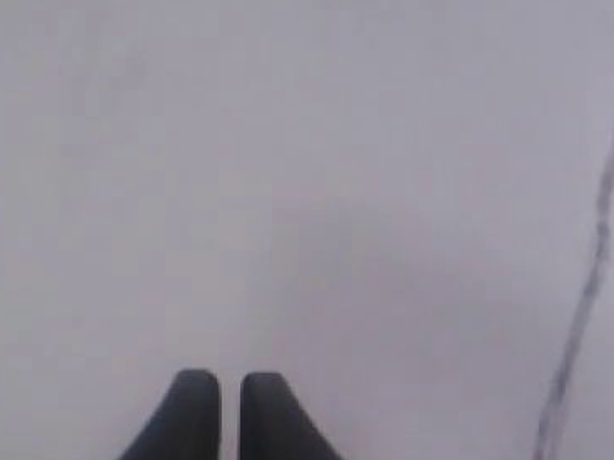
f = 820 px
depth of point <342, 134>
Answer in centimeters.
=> 37.6 centimeters
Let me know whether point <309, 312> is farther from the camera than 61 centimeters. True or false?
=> false
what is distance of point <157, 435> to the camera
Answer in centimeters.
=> 9.4 centimeters
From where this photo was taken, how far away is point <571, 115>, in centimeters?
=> 43.1 centimeters
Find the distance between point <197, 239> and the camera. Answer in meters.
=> 0.339 meters
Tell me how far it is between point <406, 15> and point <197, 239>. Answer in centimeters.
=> 15.4 centimeters
